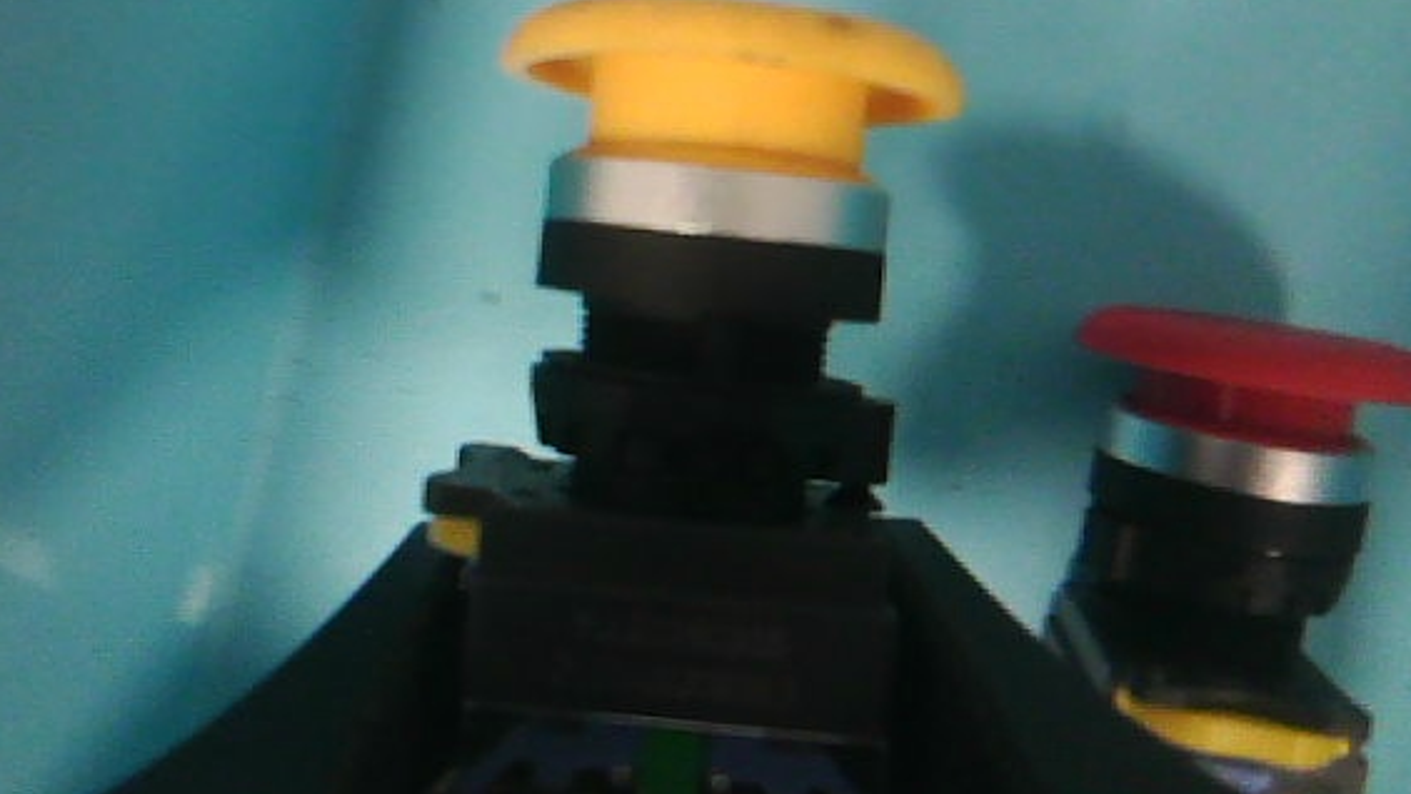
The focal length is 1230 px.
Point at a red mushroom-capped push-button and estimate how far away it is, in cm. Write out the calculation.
Location: (1257, 380)
Opposite edges: (1248, 440), (1267, 322)
Size in the image = √((1267 − 1248)² + (440 − 322)²) = 120 px
True size ≈ 1.4 cm
Depth = focal length × true size ÷ size in the image = 1230 × 1.4 ÷ 120 = 14.3 cm
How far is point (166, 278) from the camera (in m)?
0.159
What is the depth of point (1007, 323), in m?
0.178
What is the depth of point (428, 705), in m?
0.093
